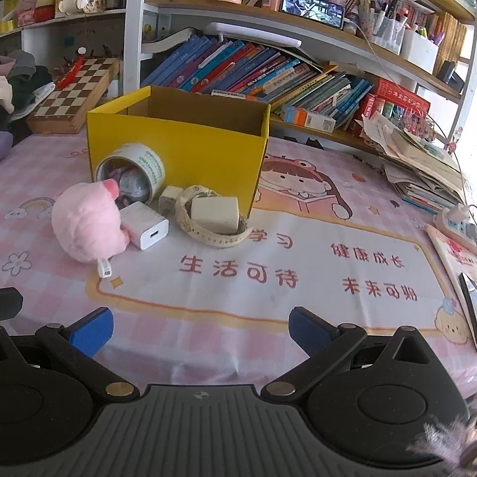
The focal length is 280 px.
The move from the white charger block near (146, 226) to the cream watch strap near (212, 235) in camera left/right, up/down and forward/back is 7.2 cm to the right, 1.0 cm down and 1.0 cm forward.
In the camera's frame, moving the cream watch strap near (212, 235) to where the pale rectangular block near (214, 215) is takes 0.2 cm to the right, 2.3 cm up and 0.0 cm back.
